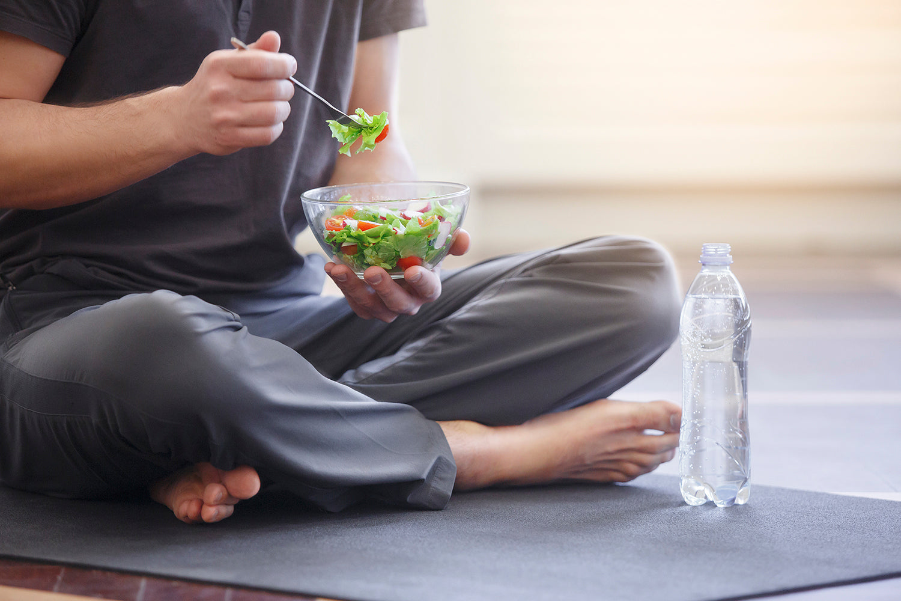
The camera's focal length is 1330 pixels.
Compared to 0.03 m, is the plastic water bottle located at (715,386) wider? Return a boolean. true
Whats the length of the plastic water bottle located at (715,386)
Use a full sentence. The longest visible dimension of the plastic water bottle located at (715,386) is 0.24 m.
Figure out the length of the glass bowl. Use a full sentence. Tip to tip, the glass bowl measures about 0.13 m.
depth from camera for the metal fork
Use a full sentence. The distance between the lens and the metal fork is 1.10 m.
